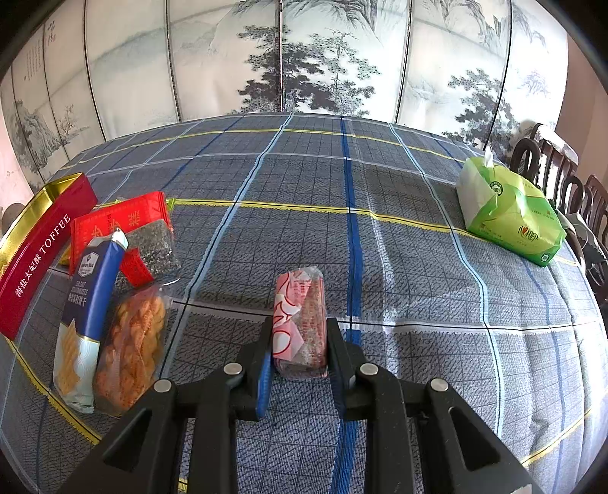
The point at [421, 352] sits 115 mm from the camera.
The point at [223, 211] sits 198 mm from the camera.
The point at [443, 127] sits 780 mm from the camera.
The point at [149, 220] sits 168 mm from the camera.
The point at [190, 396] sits 62 mm from the camera.
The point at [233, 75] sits 681 mm from the camera.
